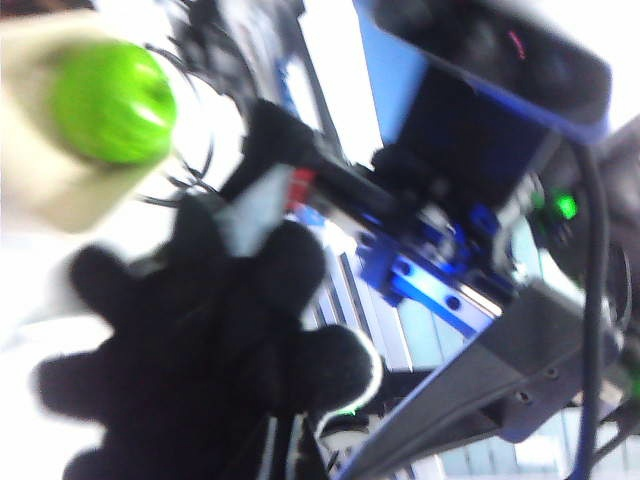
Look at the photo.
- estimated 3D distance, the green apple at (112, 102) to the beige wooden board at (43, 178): 7 cm
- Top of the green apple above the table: 7 cm
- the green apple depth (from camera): 29 cm
